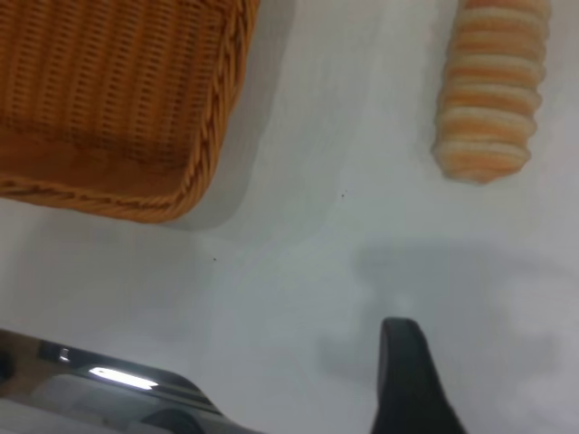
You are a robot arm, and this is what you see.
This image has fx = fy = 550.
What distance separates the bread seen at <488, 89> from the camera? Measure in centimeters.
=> ~34.7 cm
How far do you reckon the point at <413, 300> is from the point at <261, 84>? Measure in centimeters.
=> ~18.9 cm
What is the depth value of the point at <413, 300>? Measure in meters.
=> ~0.382 m
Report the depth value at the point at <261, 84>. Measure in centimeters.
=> ~40.3 cm
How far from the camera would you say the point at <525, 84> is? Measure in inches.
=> ~13.7 in
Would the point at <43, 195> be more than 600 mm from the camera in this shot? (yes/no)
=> No
